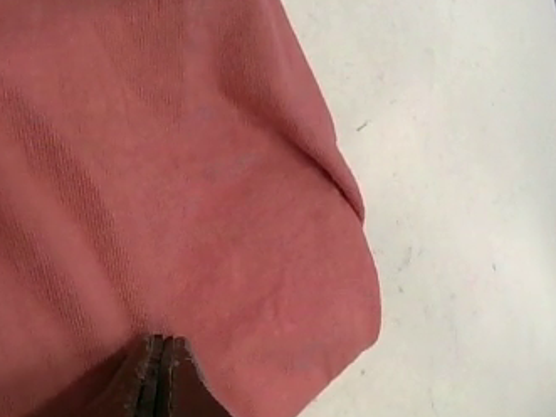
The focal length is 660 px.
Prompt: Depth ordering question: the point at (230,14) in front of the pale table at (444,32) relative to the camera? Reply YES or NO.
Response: YES

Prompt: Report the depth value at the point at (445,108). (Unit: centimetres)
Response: 33.6 centimetres

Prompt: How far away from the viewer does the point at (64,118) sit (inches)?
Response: 5.5 inches

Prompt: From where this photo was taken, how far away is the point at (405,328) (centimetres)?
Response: 26.4 centimetres

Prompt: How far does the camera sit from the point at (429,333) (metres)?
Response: 0.281 metres

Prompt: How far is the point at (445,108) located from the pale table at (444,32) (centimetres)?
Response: 4.2 centimetres

